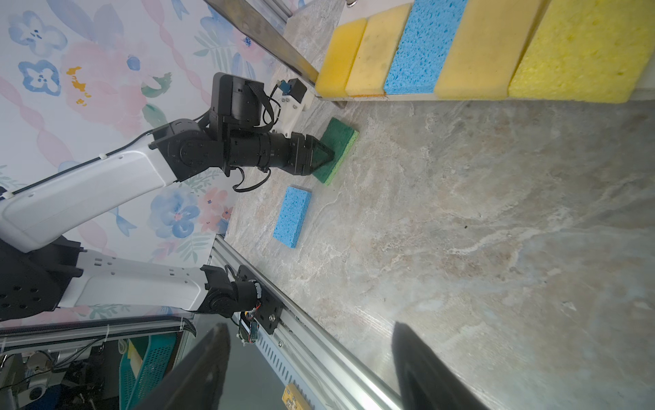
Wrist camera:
The z-distance from the camera to the point at 379,141 is 409 millimeters.
The straight-line distance between the point at 537,278 and the point at 393,187 is 196 millimeters.
The point at 304,41 and the point at 85,45 differ in depth, and the closer of them is the point at 85,45.
The vector from the point at 282,232 to the point at 85,45 has a length of 571 millimeters.
The point at 52,33 sits 462 millimeters from the camera.
